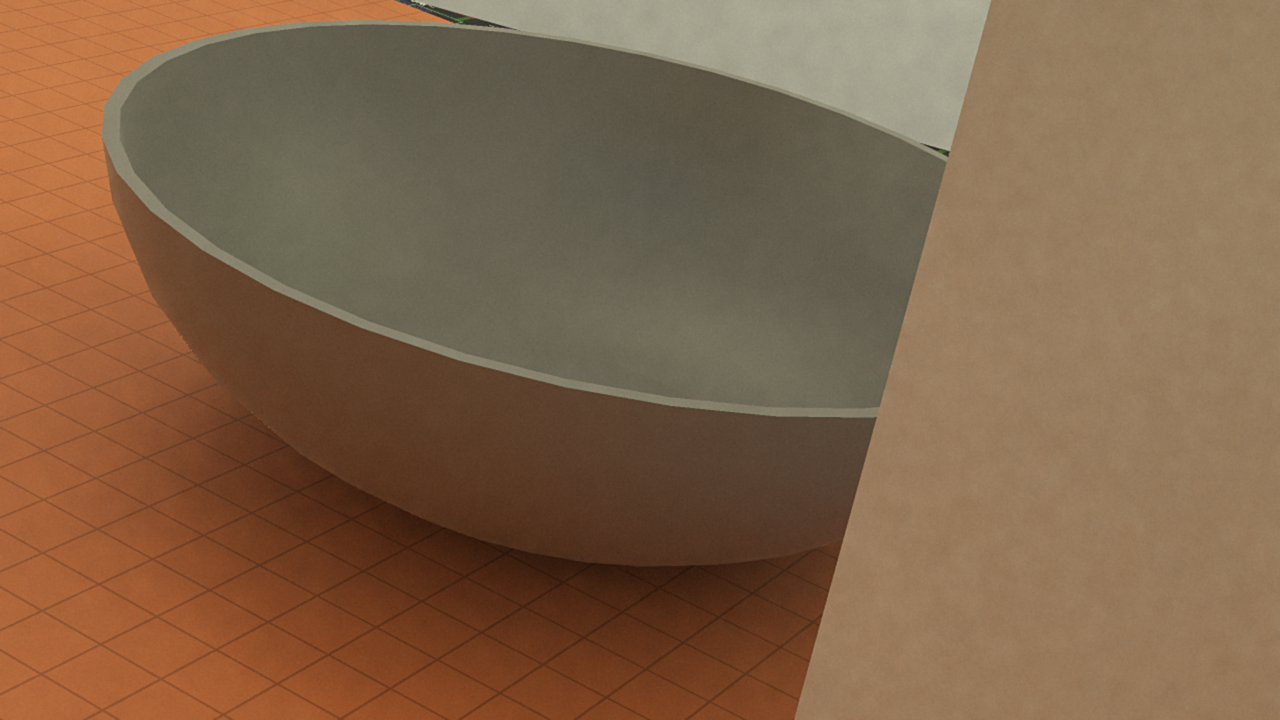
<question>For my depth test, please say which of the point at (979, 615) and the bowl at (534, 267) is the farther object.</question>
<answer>the bowl at (534, 267)</answer>
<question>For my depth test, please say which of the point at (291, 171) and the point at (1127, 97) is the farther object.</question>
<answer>the point at (291, 171)</answer>
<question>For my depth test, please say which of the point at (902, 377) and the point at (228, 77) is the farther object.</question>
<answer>the point at (228, 77)</answer>
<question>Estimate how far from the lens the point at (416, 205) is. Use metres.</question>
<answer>0.486m</answer>
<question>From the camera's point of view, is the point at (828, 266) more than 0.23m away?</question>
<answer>yes</answer>
